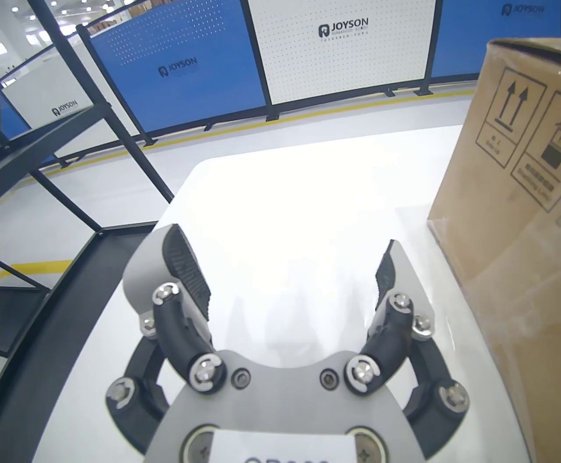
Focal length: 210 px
Q: I'd like the distance from the camera to the point at [314, 107]. A rough figure will do.
A: 2.1 metres
Q: How long would a straight line from the point at [491, 184] to the point at [385, 80] be? A rough figure will do.
A: 2.3 metres
Q: Find the depth of the point at [385, 80]. A rough figure will do.
A: 1.8 metres
